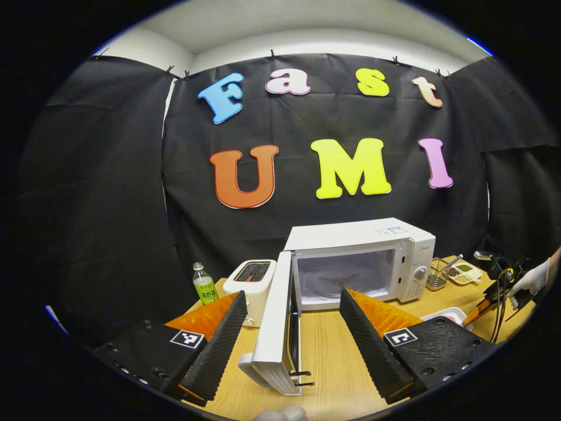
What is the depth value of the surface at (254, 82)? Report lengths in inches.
28.6 in
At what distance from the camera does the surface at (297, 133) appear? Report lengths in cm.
74.7 cm
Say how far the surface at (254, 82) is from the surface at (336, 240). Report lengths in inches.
36.0 in
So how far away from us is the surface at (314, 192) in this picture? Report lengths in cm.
75.7 cm
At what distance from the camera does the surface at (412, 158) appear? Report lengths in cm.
67.6 cm
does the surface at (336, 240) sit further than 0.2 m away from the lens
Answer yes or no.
yes
